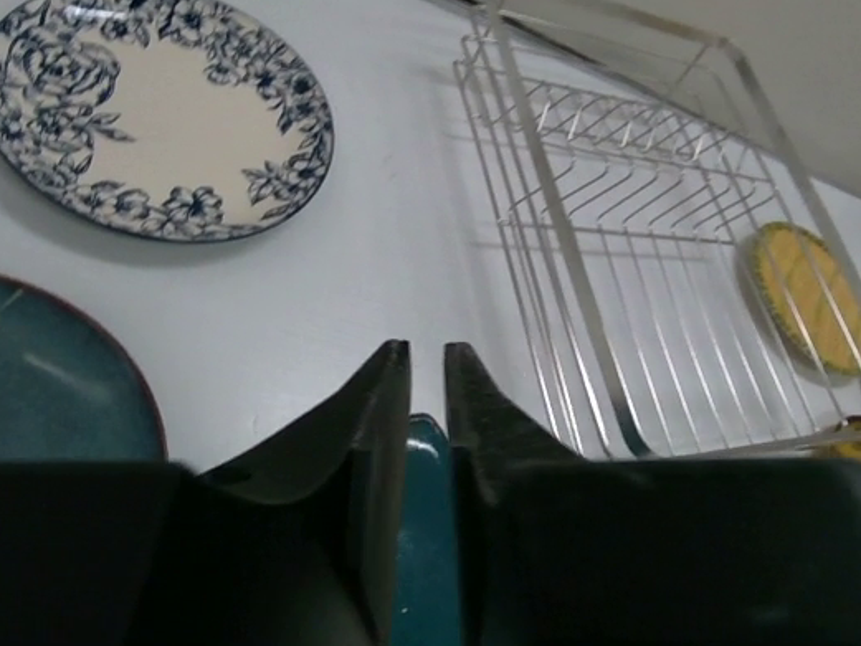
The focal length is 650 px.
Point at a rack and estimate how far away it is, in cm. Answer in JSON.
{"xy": [637, 157], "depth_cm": 66.6}
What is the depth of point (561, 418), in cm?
46.8
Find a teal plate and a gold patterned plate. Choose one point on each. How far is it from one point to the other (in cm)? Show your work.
Teal plate: at (20, 379), depth: about 31.6 cm
Gold patterned plate: at (784, 271), depth: about 67.4 cm
Gap in the image plane: about 56.6 cm
Depth gap = 67.4 - 31.6 = 35.8 cm
Total distance = sqrt(gap in the image plane^2 + depth gap^2) = sqrt(56.6^2 + 35.8^2) = 67.0 cm
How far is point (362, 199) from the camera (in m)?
0.482
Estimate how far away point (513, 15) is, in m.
0.675
